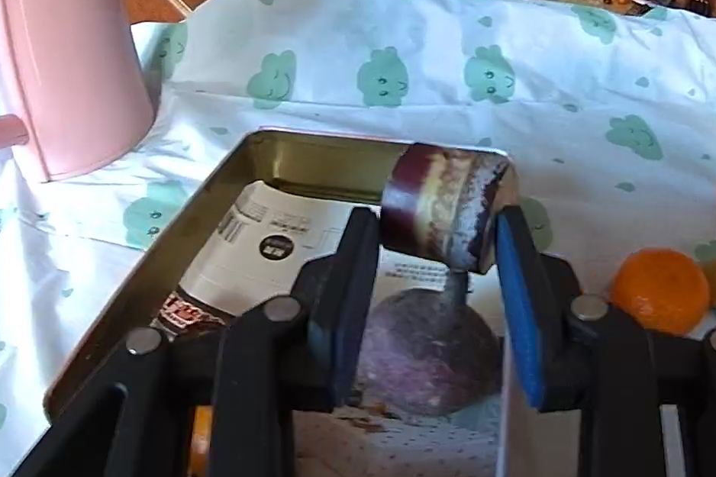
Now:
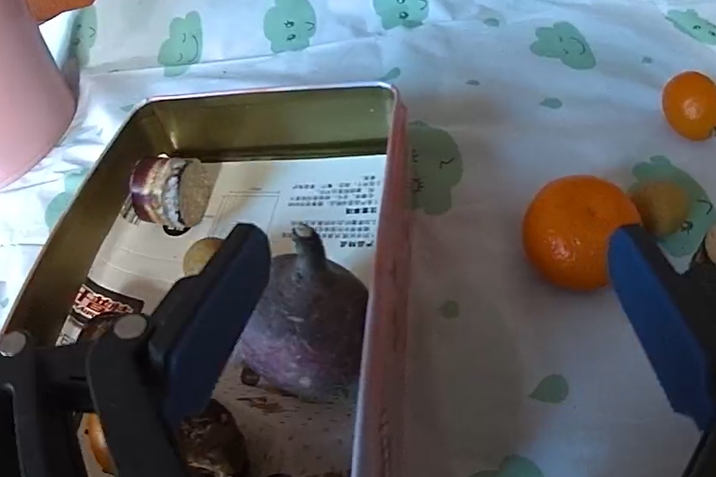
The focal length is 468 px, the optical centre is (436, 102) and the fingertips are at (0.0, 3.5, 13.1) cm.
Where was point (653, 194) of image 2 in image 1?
[712, 271]
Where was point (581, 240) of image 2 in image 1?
[664, 300]
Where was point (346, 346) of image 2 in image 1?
[476, 371]
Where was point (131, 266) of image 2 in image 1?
[224, 281]
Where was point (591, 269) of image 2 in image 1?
[672, 324]
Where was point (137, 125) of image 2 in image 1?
[246, 149]
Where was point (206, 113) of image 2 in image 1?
[316, 150]
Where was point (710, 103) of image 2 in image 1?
out of view
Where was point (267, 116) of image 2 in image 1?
[374, 163]
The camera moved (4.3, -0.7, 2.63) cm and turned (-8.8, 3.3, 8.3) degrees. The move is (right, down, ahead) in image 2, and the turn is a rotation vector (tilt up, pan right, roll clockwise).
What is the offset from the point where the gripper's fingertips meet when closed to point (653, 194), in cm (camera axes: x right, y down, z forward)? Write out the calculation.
Match in image 1: (712, 271)
Lens distortion: too large to triangulate
Depth ≈ 18.1 cm
Right of the camera ≈ 9.2 cm
Down from the camera ≈ 3.9 cm
Offset = (right, down, depth) - fingertips = (9.2, 3.9, 18.1) - (0.0, 3.5, 13.1) = (9.2, 0.4, 5.0) cm
Is that point where the fingertips would close? no
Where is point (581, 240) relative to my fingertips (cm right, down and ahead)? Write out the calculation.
Match in image 1: (664, 300)
Lens distortion: too large to triangulate
Depth ≈ 15.4 cm
Right of the camera ≈ 5.1 cm
Down from the camera ≈ 4.8 cm
Offset = (right, down, depth) - fingertips = (5.1, 4.8, 15.4) - (0.0, 3.5, 13.1) = (5.1, 1.3, 2.3) cm
Is that point where the fingertips would close? no
